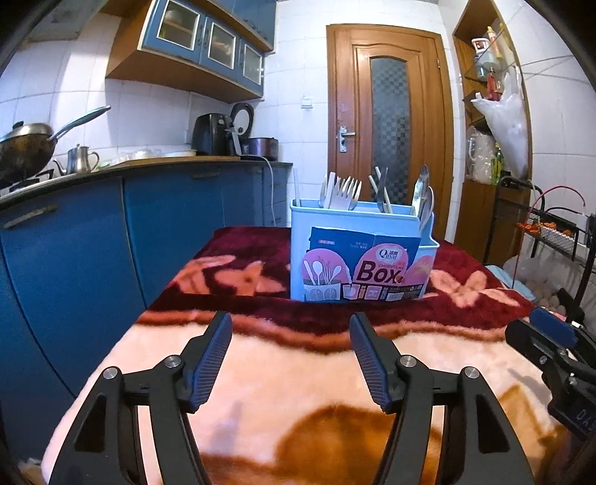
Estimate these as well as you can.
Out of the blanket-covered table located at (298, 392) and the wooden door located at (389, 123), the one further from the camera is the wooden door.
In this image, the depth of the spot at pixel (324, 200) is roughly eleven inches.
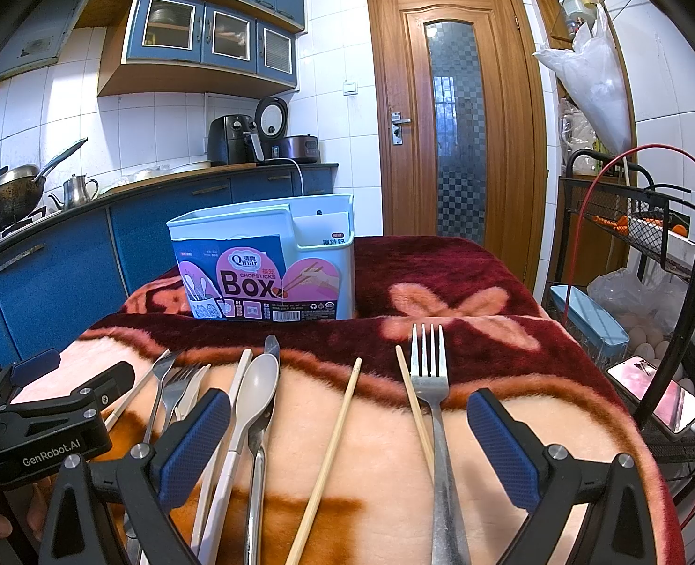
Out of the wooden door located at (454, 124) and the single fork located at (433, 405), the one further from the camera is the wooden door.
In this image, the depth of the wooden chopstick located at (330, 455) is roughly five inches.
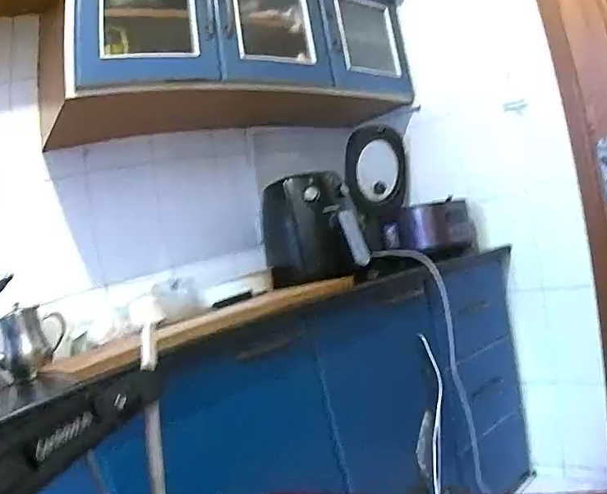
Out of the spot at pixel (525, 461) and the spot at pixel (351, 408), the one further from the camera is the spot at pixel (525, 461).
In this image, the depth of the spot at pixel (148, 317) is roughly forty-two inches.
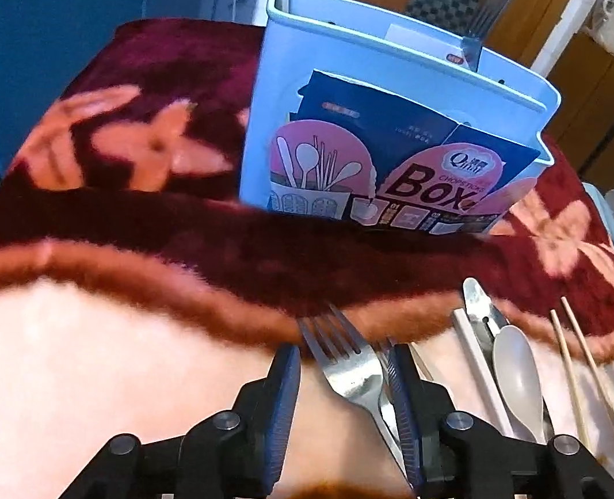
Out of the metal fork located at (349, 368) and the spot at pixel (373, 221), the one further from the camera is the spot at pixel (373, 221).
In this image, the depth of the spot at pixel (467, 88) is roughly five inches.
